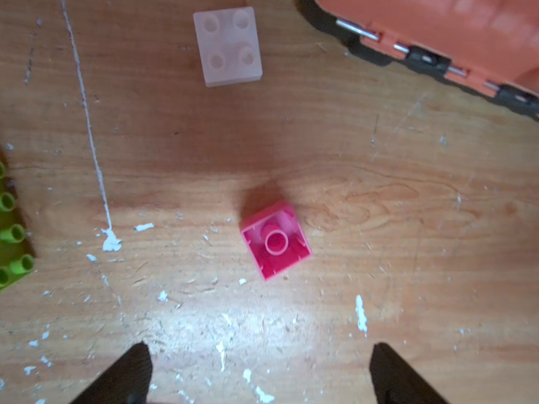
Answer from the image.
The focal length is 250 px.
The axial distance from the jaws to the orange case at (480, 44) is 2.9 in.
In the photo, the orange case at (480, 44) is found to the right of the gripper.
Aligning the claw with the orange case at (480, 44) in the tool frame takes 4.0 in right and 3.9 in up.
